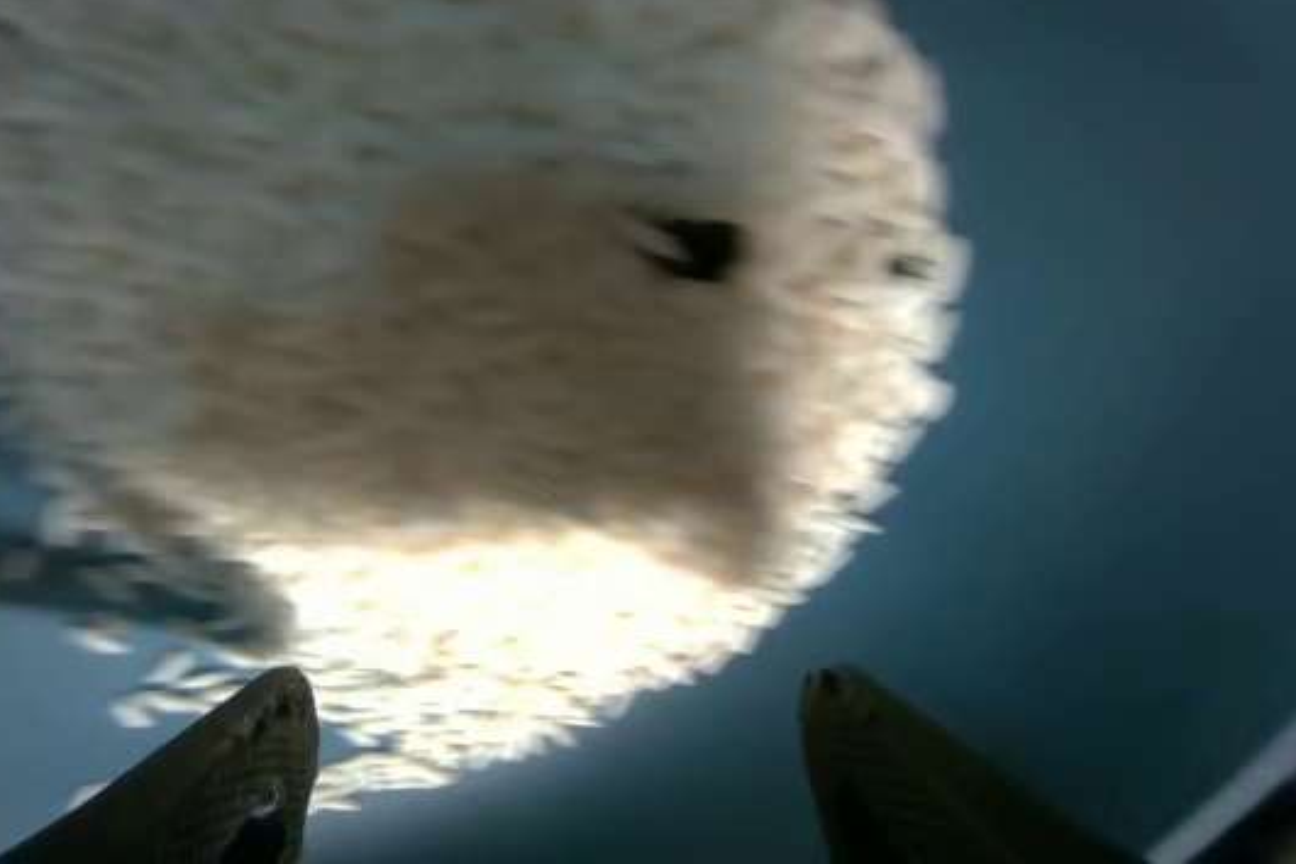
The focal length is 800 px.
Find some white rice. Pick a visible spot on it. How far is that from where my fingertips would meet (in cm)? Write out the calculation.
Where the fingertips would meet: pixel (554, 706), depth ≈ 9.5 cm
White rice: pixel (516, 447), depth ≈ 8.0 cm
Ahead = object depth − fingertip depth = 8.0 − 9.5 = -1.5 cm
Right of the fingertips ≈ -0.4 cm
Down from the fingertips ≈ -3.2 cm
Total distance = √(ahead² + right² + down²) = √((-1.5)² + (-0.4)² + (-3.2)²) = 3.6 cm
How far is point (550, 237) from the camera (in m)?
0.066
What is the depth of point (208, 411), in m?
0.075
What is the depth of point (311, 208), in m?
0.064
